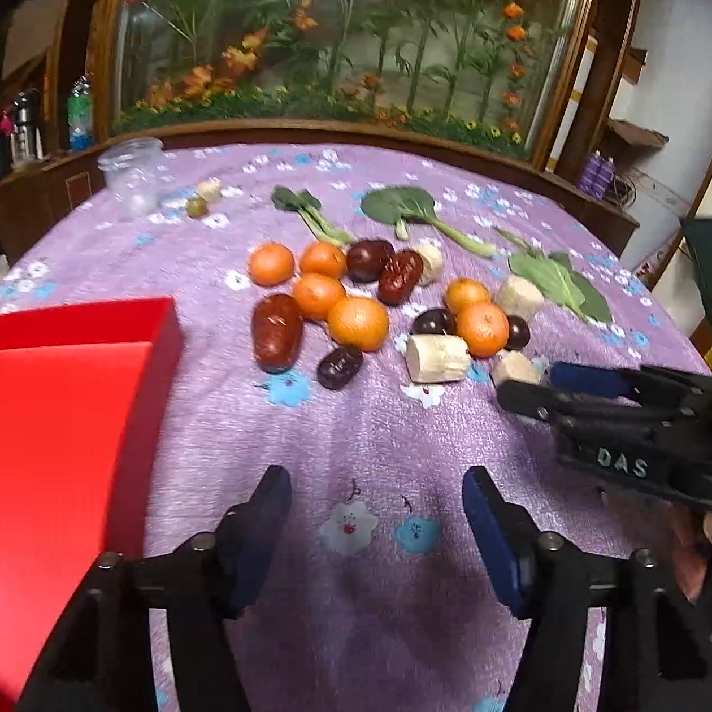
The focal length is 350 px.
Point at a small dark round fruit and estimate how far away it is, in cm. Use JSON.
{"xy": [435, 320], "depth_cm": 21.4}
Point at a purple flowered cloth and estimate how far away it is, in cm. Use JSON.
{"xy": [376, 626], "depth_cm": 11.0}
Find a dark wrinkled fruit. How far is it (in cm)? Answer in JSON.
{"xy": [367, 256], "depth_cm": 24.1}
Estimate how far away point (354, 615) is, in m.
0.112
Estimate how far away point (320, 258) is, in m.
0.230
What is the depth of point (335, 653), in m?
0.100
